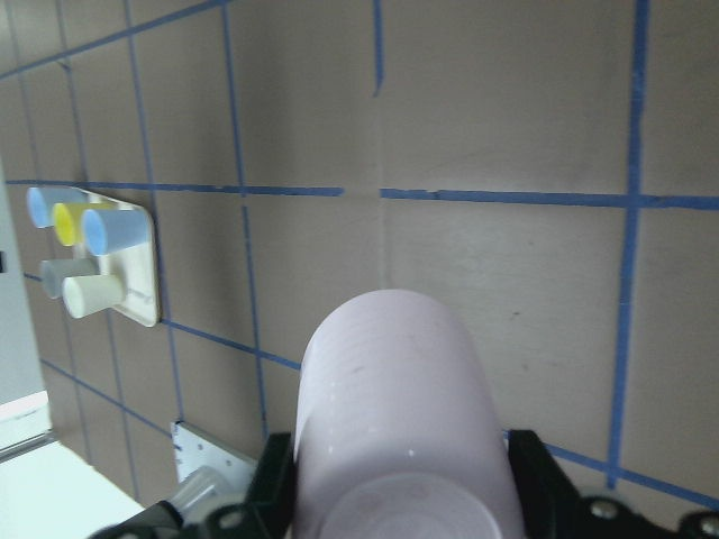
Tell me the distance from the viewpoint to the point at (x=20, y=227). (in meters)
1.293 m
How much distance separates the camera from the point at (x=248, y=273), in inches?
29.3 in
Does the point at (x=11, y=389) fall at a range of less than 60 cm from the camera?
No
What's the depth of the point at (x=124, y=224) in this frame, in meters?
0.849 m
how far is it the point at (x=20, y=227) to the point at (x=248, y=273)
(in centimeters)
88.6 cm
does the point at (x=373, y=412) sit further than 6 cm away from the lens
Yes
